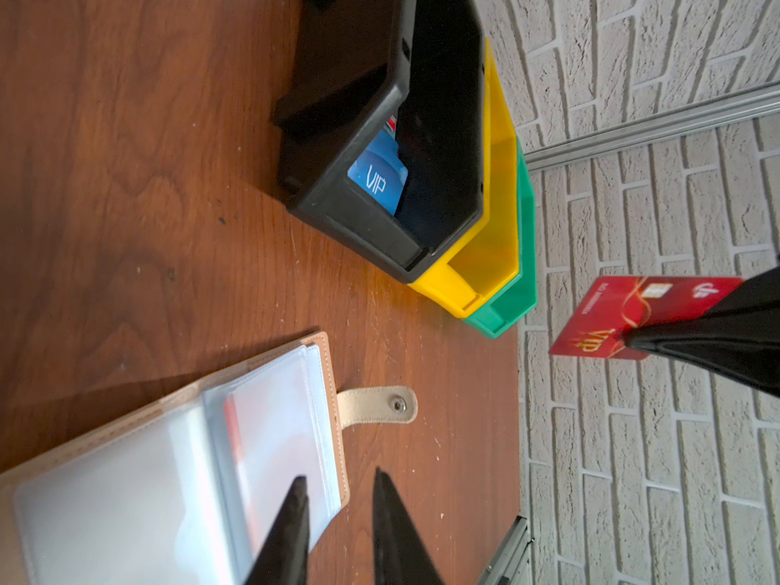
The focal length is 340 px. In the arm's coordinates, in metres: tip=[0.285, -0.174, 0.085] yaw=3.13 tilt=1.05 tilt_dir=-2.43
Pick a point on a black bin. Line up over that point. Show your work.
Black bin: at (389, 56)
Going straight down, the gripper lands at: (207, 451)
Error right in the picture ≈ 0.027 m
Error up in the picture ≈ 0.146 m
Picture right, in the arm's axes = (cos(yaw), sin(yaw)) = (cos(3.13), sin(3.13)) = (-1.000, 0.012)
Picture up, in the arm's axes = (-sin(yaw), cos(yaw)) = (-0.012, -1.000)
Move = error right * picture right + error up * picture up = 0.027 * (-1.000, 0.012) + 0.146 * (-0.012, -1.000) = (-0.029, -0.146) m
Target = tip + move = (0.285, -0.174) + (-0.029, -0.146) = (0.256, -0.320) m
Length of the move = sqrt((-0.029)^2 + (-0.146)^2) = 0.149 m
Lined up before moving (within 0.02 m)? 0.149 >= 0.02, so no
